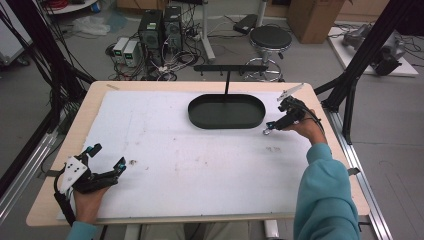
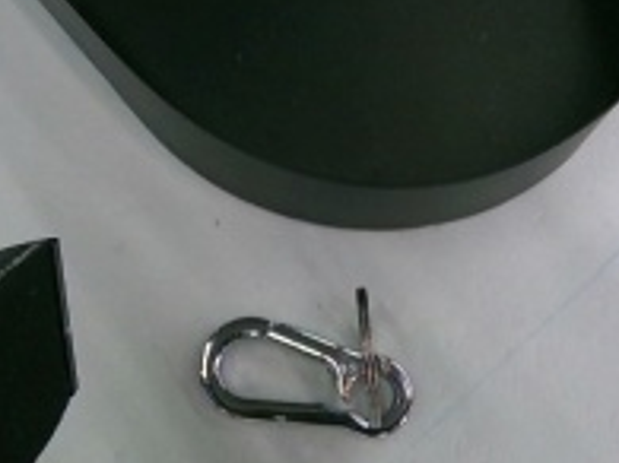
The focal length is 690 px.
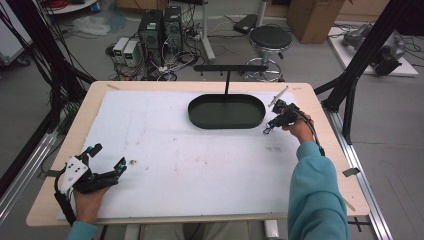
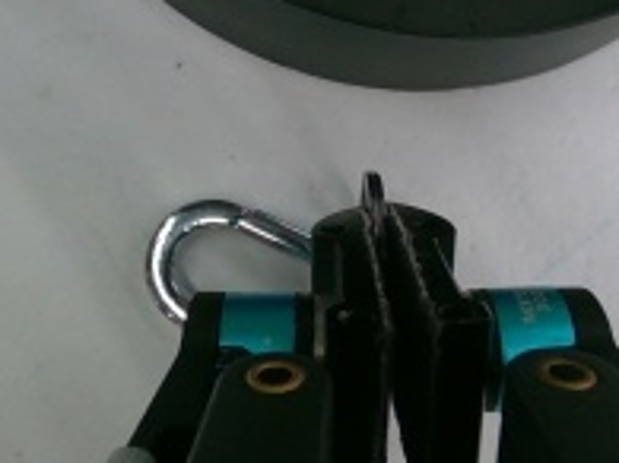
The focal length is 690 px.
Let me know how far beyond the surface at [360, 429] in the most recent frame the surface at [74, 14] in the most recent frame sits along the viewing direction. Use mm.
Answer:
Subtracting the depth of the surface at [360, 429] in the most recent frame from that of the surface at [74, 14] in the most recent frame gives 43 millimeters.
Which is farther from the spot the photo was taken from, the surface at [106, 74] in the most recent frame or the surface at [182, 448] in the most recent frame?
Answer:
Of the surface at [106, 74] in the most recent frame and the surface at [182, 448] in the most recent frame, the one farther from the camera is the surface at [106, 74] in the most recent frame.
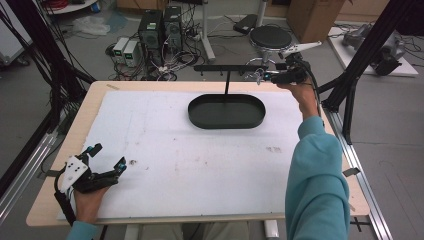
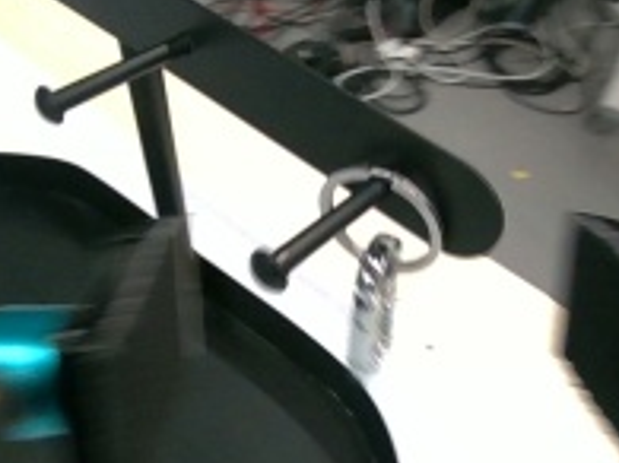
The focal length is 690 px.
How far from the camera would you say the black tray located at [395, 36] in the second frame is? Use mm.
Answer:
The estimated depth of the black tray located at [395, 36] in the second frame from the camera is 190 millimeters.
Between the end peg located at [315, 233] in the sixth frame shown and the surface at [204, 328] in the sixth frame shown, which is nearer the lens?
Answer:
Measured from the camera, the closer of the surface at [204, 328] in the sixth frame shown and the end peg located at [315, 233] in the sixth frame shown is the end peg located at [315, 233] in the sixth frame shown.
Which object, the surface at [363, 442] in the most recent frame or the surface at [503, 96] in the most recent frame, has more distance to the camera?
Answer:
Of the pair the surface at [363, 442] in the most recent frame and the surface at [503, 96] in the most recent frame, the one farther out is the surface at [503, 96] in the most recent frame.
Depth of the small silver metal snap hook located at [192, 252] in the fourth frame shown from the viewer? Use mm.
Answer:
The camera's distance to the small silver metal snap hook located at [192, 252] in the fourth frame shown comes out to 122 millimeters.
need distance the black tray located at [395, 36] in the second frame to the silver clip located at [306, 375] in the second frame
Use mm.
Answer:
The Euclidean distance from the black tray located at [395, 36] in the second frame to the silver clip located at [306, 375] in the second frame measures 95 millimeters.
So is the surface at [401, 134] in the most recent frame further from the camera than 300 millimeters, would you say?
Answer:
No
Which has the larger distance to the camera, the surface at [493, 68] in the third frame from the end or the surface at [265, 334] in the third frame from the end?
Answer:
Seen from the camera, of the surface at [493, 68] in the third frame from the end and the surface at [265, 334] in the third frame from the end the further one is the surface at [493, 68] in the third frame from the end.
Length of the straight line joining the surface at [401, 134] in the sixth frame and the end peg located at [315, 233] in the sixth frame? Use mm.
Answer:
The Euclidean distance from the surface at [401, 134] in the sixth frame to the end peg located at [315, 233] in the sixth frame measures 27 millimeters.
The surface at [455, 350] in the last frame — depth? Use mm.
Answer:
From where the picture was taken, the surface at [455, 350] in the last frame is about 339 millimeters away.
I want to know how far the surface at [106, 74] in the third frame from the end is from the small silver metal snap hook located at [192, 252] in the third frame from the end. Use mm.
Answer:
In the real scene, the surface at [106, 74] in the third frame from the end and the small silver metal snap hook located at [192, 252] in the third frame from the end are separated by 36 millimeters, point to point.
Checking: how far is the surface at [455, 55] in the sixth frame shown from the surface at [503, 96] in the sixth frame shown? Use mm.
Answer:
Between the surface at [455, 55] in the sixth frame shown and the surface at [503, 96] in the sixth frame shown, the distance is 150 millimeters.
